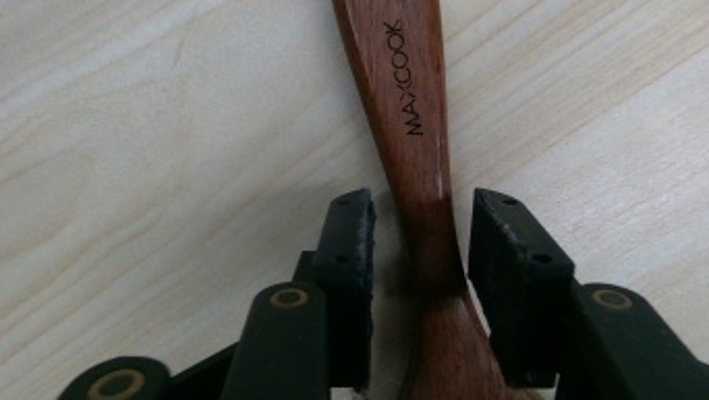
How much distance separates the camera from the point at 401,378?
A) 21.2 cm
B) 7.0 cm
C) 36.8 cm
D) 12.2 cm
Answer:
D)
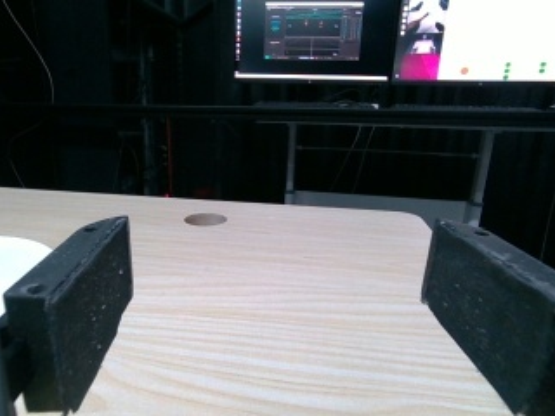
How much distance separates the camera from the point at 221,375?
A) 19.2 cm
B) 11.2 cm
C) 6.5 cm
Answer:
A)
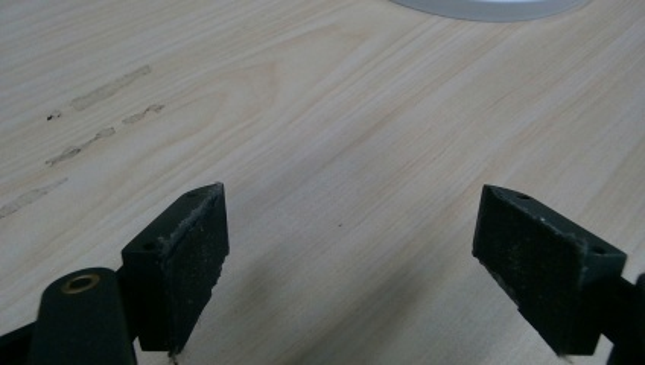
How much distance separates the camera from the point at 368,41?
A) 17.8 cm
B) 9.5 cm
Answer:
A)
